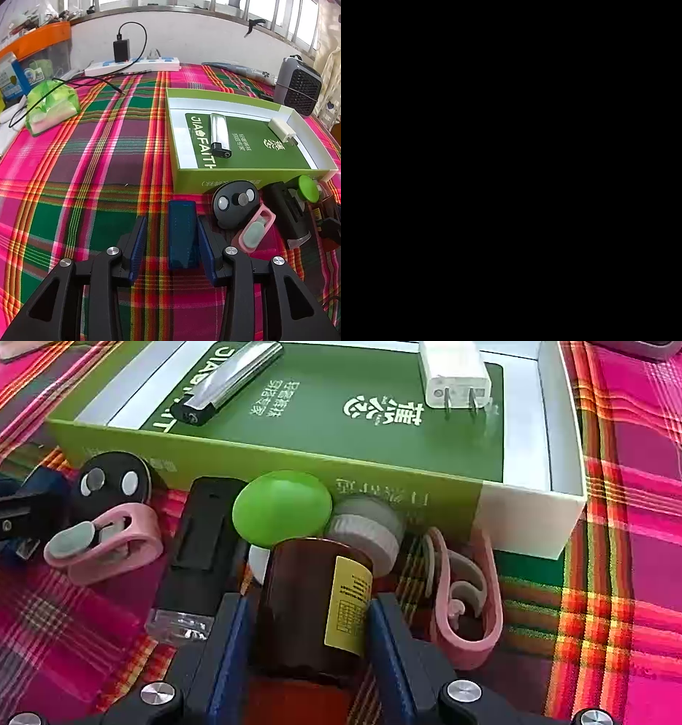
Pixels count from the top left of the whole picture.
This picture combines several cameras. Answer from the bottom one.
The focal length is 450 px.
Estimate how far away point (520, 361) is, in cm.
23.6
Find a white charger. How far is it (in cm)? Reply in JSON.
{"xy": [454, 373], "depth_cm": 20.1}
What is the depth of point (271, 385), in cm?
24.4
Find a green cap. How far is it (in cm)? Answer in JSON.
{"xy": [282, 505], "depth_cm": 14.8}
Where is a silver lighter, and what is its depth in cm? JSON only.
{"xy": [228, 384], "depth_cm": 23.4}
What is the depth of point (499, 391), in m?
0.22
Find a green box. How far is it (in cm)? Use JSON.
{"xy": [133, 443], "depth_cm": 18.2}
